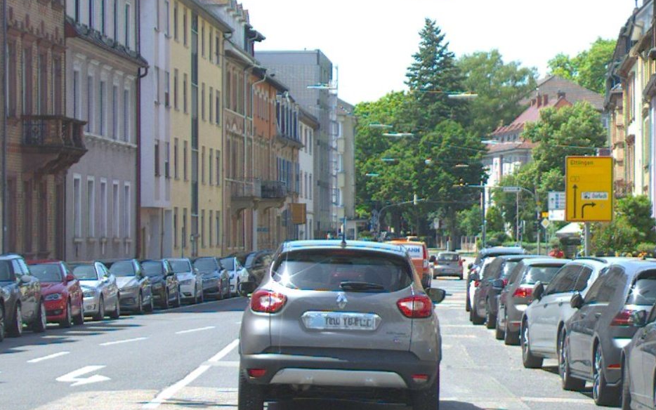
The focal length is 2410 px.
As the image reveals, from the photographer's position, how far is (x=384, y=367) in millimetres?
19757

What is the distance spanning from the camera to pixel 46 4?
220 ft

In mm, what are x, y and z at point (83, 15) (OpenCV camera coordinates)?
(-7352, -5672, 72865)

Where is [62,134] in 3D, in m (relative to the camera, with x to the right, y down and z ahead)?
(-7.35, -1.94, 66.73)

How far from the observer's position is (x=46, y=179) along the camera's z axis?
67940 millimetres

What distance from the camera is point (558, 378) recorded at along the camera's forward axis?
2692cm

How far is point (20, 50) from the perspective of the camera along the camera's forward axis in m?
64.1

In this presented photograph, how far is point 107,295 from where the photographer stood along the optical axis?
5510 cm

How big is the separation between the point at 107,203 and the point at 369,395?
184 ft

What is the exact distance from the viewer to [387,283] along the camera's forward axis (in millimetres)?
19963

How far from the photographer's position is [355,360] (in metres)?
19.9

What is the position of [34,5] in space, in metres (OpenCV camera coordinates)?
(-7.97, -5.37, 65.70)

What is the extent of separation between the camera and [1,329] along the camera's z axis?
3877cm
